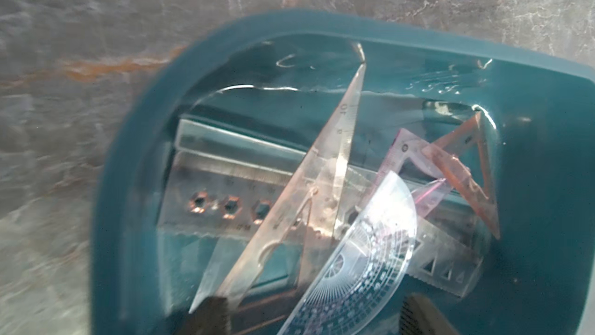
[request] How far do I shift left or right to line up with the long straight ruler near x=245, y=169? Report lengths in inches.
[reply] 1.0 in left.
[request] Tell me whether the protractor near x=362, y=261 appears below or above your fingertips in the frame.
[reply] Above.
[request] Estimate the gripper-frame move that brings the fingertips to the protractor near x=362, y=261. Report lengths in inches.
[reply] 1.1 in right, 1.7 in down, 2.3 in forward.
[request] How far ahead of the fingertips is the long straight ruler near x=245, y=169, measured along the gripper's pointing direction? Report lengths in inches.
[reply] 2.1 in.
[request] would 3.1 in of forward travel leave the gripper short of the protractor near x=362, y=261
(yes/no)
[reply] No.
